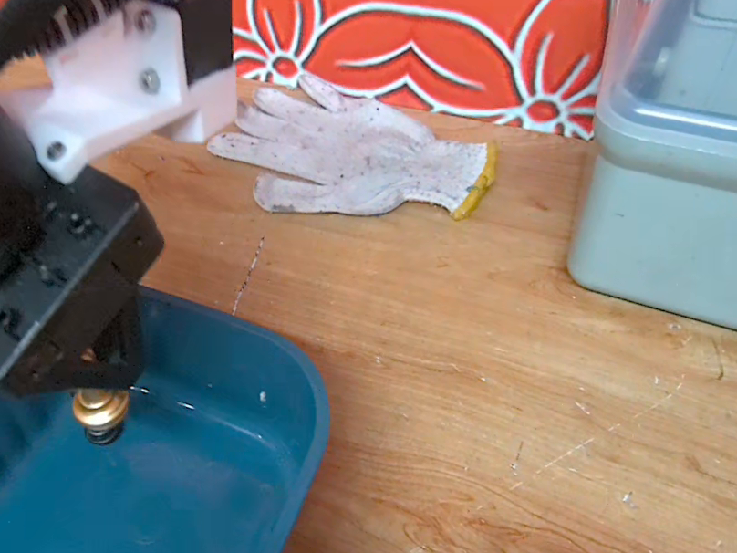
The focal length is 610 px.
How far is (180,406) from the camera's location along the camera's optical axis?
1.037 ft

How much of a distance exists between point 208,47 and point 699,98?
0.789 ft

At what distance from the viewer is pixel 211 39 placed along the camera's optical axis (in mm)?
199

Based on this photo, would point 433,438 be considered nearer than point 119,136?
No

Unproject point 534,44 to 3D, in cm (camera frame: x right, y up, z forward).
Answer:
(12.4, 16.7, 53.4)

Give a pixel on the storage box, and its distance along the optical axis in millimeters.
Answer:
(294, 417), 282 millimeters

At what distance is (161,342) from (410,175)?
0.232 m

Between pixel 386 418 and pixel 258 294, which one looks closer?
pixel 386 418

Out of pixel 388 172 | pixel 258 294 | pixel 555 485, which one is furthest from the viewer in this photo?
pixel 388 172

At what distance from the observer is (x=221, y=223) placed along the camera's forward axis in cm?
43.6

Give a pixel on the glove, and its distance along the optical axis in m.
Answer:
(350, 159), 0.481 m

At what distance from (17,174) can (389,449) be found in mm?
216

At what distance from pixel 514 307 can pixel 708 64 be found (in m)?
0.145

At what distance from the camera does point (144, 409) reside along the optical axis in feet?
1.035

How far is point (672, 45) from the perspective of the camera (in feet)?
1.056

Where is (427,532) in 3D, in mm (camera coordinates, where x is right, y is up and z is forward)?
(25, -112, 285)

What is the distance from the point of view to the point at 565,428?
13.13 inches

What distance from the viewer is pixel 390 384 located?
345 millimetres

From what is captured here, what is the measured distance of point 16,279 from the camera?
164 millimetres
